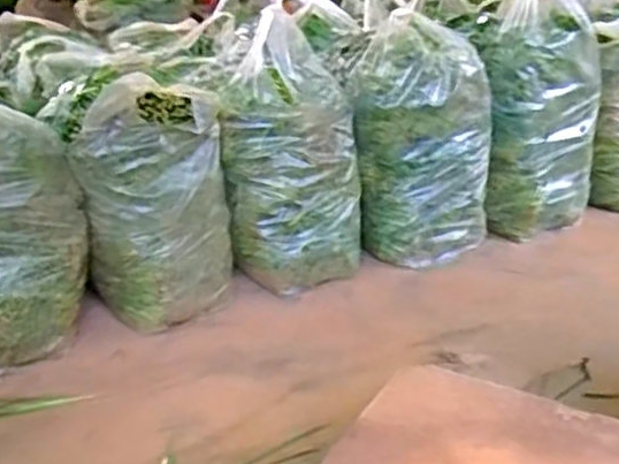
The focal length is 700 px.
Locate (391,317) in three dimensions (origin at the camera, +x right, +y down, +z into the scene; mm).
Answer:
(175, 183, 1510)

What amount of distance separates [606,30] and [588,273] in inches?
25.28

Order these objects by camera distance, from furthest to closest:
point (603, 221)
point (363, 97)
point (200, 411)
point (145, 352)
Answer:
1. point (603, 221)
2. point (363, 97)
3. point (145, 352)
4. point (200, 411)

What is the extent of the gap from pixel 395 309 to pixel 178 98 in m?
0.637

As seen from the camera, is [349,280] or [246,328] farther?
[349,280]

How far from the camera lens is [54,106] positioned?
4.710ft

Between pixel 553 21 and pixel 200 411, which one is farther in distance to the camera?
pixel 553 21

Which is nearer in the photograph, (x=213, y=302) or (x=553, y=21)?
(x=213, y=302)

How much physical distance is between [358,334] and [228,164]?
17.59 inches

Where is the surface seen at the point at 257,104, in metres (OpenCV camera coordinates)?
(-0.108, -0.261, 1.452)

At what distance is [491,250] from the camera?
178.4cm

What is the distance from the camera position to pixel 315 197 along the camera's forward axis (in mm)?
1541

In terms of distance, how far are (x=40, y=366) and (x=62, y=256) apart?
0.223 m

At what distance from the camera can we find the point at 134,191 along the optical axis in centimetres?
135.3

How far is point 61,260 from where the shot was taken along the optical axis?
1.344 m

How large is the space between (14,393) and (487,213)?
44.93 inches

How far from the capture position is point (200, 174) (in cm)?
138.8

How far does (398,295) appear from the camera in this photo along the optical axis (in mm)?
1593

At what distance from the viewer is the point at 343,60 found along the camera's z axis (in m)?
1.655

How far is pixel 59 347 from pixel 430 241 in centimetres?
86.5

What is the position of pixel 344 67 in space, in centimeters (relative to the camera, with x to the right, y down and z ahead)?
(8.0, -38.0, 165.1)

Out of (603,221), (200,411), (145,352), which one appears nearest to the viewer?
(200,411)

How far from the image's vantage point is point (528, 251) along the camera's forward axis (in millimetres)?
1781
